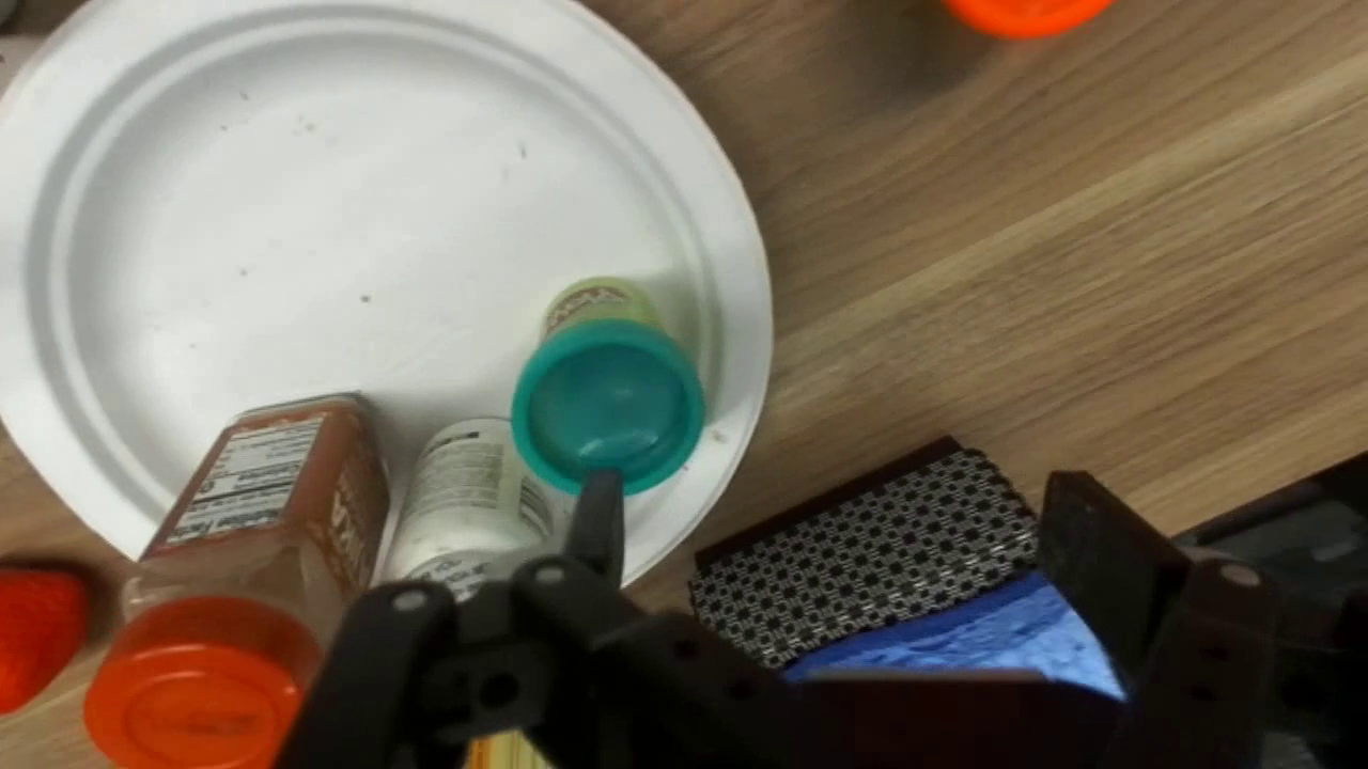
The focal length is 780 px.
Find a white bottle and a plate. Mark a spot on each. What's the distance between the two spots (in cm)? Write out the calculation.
White bottle: pixel (477, 514), depth ≈ 21.5 cm
Plate: pixel (321, 179), depth ≈ 21.8 cm
Difference in the image plane ≈ 10.2 cm
Depth difference = 21.8 - 21.5 = 0.3 cm
Total distance = sqrt(difference in the image plane^2 + depth difference^2) = sqrt(10.2^2 + 0.3^2) = 10.2 cm
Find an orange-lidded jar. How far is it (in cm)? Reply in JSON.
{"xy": [259, 559], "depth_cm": 18.0}
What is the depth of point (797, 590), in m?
0.263
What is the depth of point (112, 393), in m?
0.229
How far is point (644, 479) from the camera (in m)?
0.211
